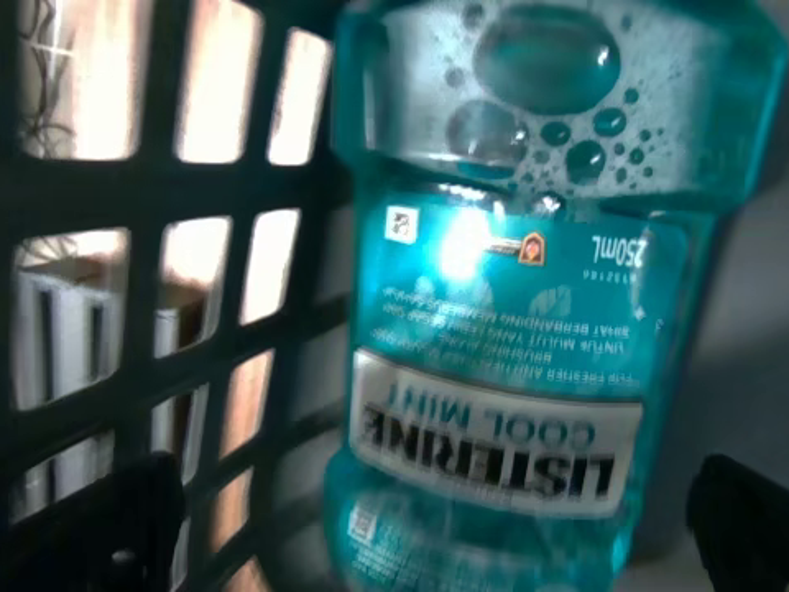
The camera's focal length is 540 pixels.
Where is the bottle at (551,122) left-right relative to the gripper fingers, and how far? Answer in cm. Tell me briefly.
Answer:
Best guess: 2.0 cm right.
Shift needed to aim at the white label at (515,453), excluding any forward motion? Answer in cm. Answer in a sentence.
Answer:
Move 1.7 cm right and 0.1 cm up to align with the white label at (515,453).
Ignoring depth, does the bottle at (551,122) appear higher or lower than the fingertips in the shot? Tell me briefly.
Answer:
In the shot, the bottle at (551,122) appears higher than the fingertips.
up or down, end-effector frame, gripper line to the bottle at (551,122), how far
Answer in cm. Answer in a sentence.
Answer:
Jog 6.0 cm up.
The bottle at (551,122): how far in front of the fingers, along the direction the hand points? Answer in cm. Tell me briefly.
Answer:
Close to 1.7 cm.
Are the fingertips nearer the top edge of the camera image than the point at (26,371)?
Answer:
No.
